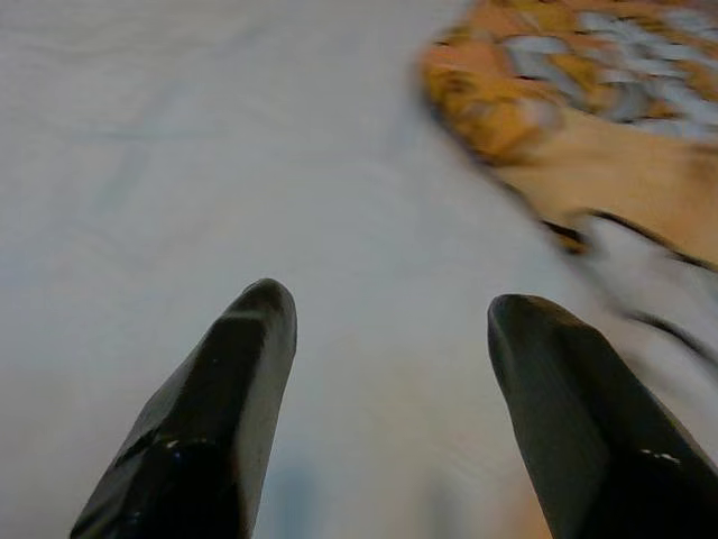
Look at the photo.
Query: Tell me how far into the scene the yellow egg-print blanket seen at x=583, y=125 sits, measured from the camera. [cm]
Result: The depth is 35.7 cm.
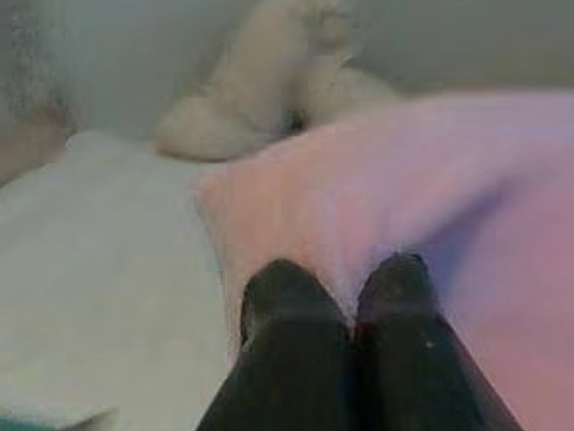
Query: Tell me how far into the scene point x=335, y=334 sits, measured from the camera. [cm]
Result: The depth is 7.4 cm.
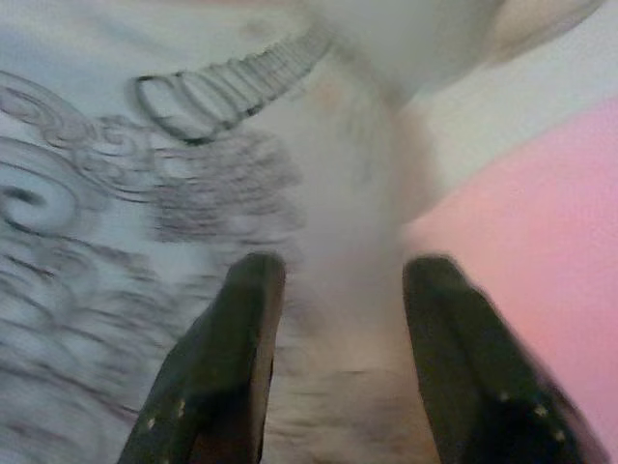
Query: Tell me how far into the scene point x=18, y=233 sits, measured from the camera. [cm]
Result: The depth is 13.9 cm.
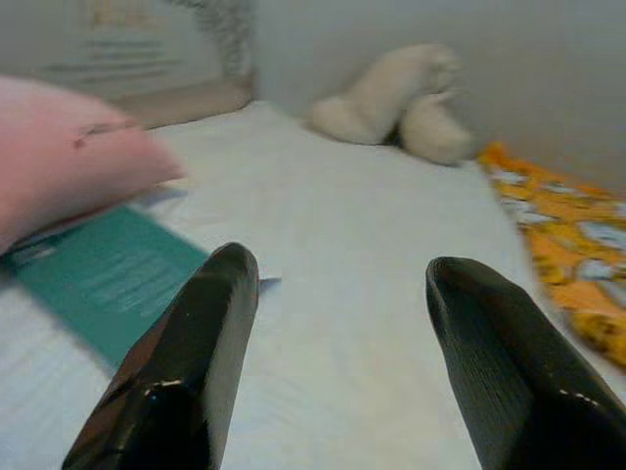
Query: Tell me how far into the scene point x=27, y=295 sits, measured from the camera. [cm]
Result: The depth is 36.4 cm.
